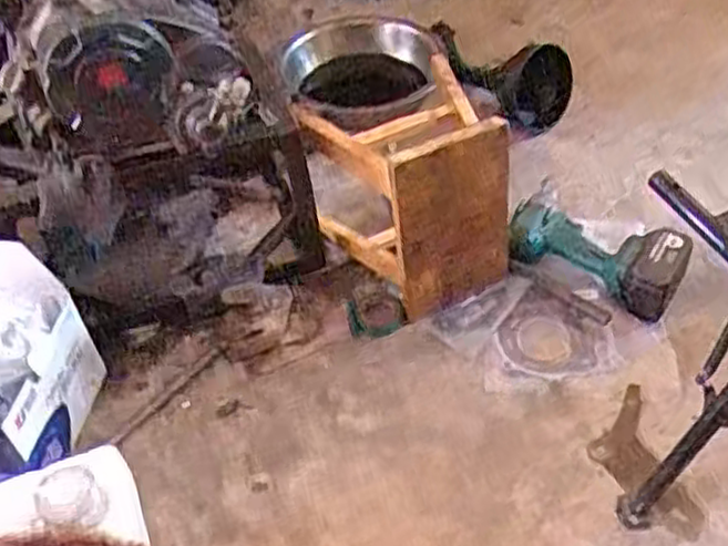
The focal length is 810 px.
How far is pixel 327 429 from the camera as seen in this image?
1.007m

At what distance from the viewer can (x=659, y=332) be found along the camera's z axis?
1053 millimetres

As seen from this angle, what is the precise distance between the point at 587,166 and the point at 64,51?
814mm

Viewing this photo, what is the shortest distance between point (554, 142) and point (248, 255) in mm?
545

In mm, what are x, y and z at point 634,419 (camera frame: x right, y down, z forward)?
(338, 183, 987)

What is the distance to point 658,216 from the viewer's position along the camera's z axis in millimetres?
1162

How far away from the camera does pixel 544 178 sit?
1.281 meters

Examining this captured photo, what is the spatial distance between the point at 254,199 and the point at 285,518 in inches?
21.54

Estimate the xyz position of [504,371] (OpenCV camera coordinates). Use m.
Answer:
(0.183, 0.128, 1.040)

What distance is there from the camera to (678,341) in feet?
3.387

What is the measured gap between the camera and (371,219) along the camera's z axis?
1.234 m

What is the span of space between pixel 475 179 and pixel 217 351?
0.415 meters

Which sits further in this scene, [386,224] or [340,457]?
[386,224]

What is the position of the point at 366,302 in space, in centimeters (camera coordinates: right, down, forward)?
(0.4, 4.3, 115.2)

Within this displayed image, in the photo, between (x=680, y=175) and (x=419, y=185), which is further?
(x=680, y=175)

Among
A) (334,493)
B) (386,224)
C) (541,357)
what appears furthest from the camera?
(386,224)

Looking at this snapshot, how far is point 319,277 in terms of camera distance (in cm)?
117.6

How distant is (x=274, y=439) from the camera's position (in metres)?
1.005

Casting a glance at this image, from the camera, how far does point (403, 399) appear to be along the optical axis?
1024 millimetres

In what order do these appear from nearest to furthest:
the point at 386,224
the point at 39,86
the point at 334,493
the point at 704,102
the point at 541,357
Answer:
1. the point at 39,86
2. the point at 334,493
3. the point at 541,357
4. the point at 386,224
5. the point at 704,102

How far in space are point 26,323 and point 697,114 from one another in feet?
3.690

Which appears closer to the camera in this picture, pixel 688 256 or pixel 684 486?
pixel 684 486

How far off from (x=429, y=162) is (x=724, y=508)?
0.530 meters
